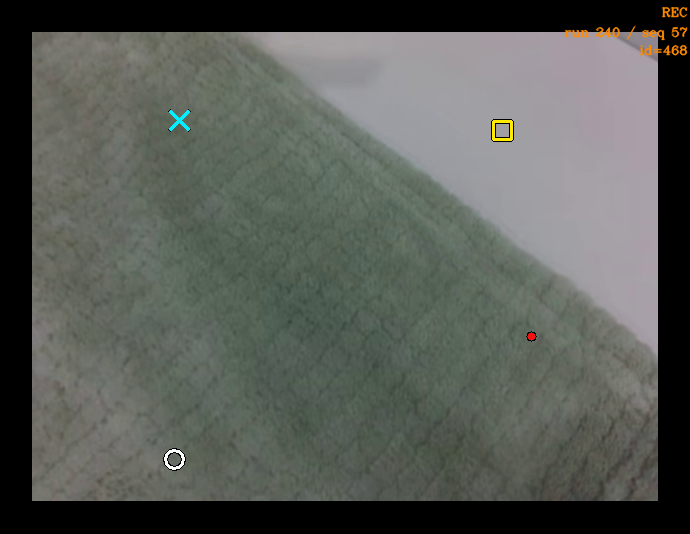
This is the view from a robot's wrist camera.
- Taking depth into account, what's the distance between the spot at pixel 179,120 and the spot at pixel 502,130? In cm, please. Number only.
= 14.1
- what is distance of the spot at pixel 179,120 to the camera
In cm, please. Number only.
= 25.5
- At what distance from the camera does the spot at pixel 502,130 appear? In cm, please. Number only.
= 26.4
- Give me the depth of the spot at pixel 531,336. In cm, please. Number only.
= 20.7
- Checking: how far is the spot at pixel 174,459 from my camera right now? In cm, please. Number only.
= 18.9
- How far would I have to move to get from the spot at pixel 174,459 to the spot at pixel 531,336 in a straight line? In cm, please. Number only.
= 12.5
